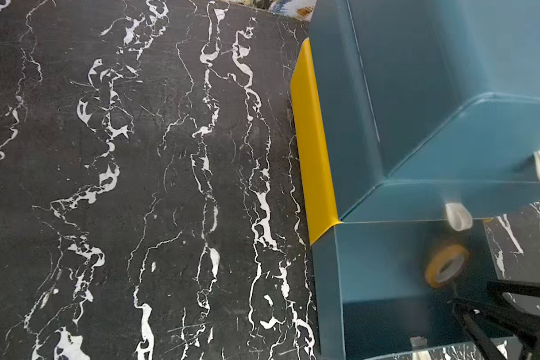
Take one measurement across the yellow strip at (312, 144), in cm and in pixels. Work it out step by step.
Physical size ~ 19.6 cm
Edges: (300, 51), (325, 232)
Size in the image = sqrt((325 - 300)**2 + (232 - 51)**2) = 183 px
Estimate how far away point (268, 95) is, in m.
0.374
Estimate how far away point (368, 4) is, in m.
0.201
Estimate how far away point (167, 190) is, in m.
0.298
